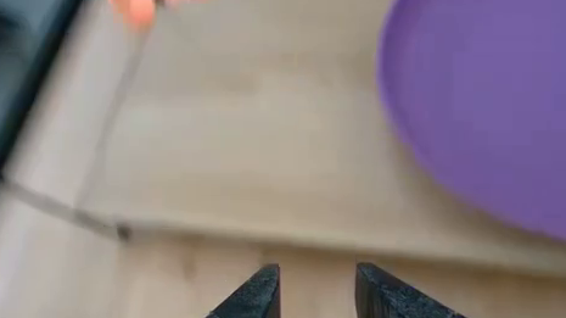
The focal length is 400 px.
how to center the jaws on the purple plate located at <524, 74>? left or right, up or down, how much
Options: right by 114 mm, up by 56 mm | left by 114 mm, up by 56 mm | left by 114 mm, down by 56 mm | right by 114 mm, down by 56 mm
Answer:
right by 114 mm, up by 56 mm
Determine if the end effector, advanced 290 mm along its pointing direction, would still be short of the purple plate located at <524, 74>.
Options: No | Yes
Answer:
No
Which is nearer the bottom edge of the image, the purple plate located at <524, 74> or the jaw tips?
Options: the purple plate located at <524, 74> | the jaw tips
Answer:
the jaw tips
